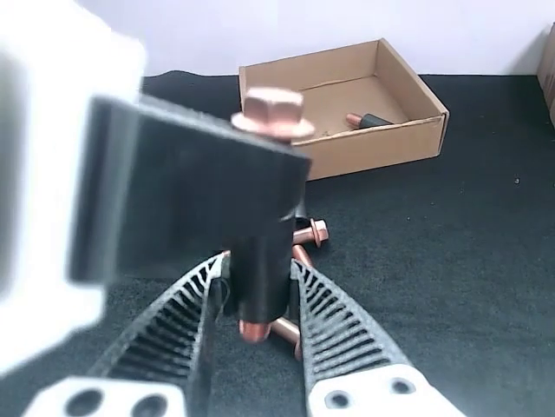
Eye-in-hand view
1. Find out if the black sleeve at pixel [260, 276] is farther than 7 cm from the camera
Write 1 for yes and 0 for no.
1
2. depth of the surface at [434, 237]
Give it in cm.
That's 27.7 cm.
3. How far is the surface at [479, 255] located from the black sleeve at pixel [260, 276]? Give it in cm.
Estimated: 19.9 cm.
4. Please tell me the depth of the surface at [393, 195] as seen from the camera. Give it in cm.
Somewhere near 31.6 cm.
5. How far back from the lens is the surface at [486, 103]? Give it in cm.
I'd estimate 37.9 cm.
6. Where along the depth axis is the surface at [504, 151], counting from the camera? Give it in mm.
Around 325 mm.
